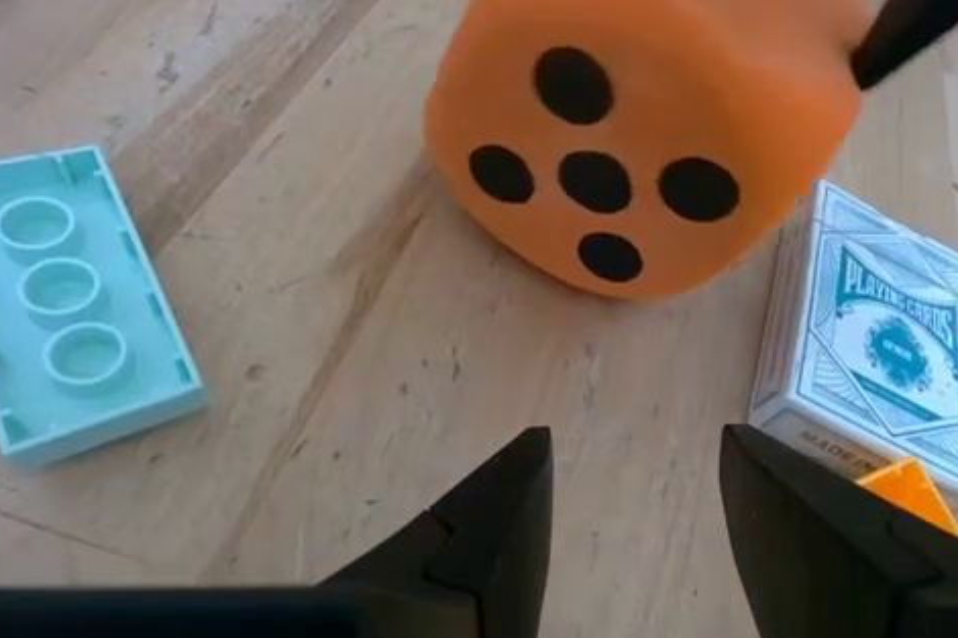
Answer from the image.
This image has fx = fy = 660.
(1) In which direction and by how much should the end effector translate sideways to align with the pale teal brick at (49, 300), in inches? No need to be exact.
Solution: left: 4
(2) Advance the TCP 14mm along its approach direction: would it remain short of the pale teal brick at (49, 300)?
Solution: Yes.
